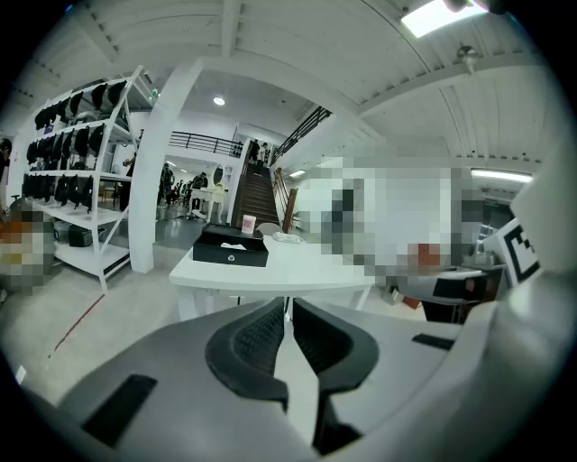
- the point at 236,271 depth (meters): 0.385
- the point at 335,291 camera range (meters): 0.477
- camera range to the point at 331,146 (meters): 3.045
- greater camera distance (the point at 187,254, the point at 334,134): point at 334,134
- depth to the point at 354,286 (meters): 0.513
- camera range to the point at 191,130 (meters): 5.120
